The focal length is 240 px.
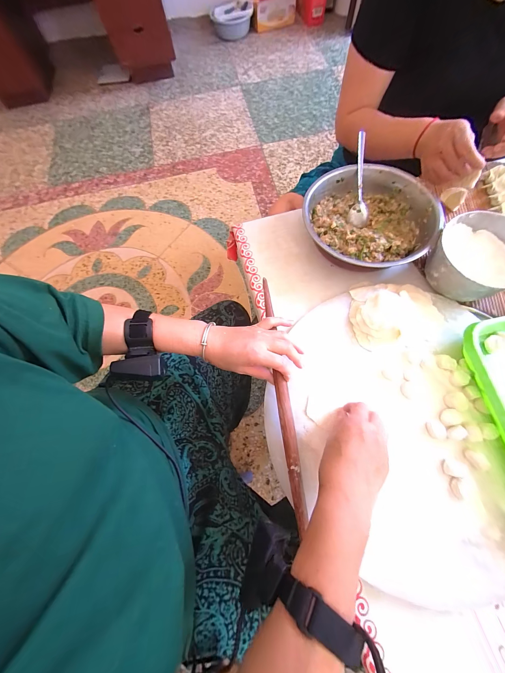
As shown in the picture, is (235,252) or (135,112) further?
(135,112)

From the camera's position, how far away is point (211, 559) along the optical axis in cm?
36.4

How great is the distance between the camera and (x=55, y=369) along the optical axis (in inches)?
11.00

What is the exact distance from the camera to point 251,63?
1.871 meters

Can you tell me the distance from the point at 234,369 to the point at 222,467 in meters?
0.213

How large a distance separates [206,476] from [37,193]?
6.433 ft

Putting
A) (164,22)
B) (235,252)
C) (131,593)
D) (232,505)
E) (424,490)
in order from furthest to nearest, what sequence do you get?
(164,22)
(235,252)
(232,505)
(424,490)
(131,593)

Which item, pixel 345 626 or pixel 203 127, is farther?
pixel 203 127

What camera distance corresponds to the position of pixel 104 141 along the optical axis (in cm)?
160.2

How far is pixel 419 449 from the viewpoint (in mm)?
355

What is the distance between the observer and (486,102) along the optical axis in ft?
1.948

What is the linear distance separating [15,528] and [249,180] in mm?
1680

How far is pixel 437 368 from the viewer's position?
393 millimetres

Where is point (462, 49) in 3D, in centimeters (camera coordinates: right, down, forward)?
(46.8, -63.8, 53.6)

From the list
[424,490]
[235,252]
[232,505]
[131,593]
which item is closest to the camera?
[131,593]

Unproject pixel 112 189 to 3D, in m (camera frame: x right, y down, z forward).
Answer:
(-0.833, -0.874, 1.431)

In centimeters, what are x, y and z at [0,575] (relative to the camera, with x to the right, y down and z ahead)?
(-14.4, 13.7, 13.8)

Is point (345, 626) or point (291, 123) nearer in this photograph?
point (345, 626)

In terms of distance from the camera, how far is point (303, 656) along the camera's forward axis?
0.596ft

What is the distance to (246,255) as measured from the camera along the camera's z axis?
20.47 inches

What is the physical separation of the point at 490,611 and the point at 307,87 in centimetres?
259.9

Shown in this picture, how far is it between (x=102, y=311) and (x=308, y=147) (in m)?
1.765

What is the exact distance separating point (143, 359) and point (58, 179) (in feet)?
6.069
